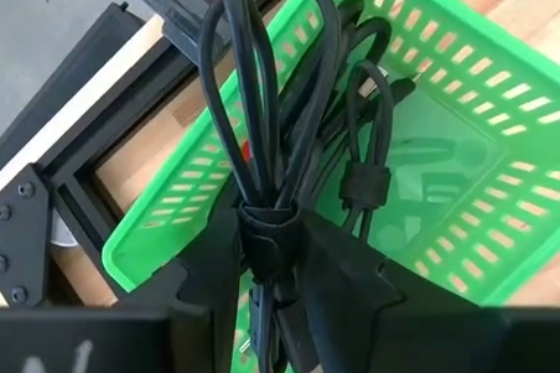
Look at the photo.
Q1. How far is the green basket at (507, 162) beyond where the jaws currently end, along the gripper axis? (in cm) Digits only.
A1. 6.0

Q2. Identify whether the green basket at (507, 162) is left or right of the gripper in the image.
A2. right

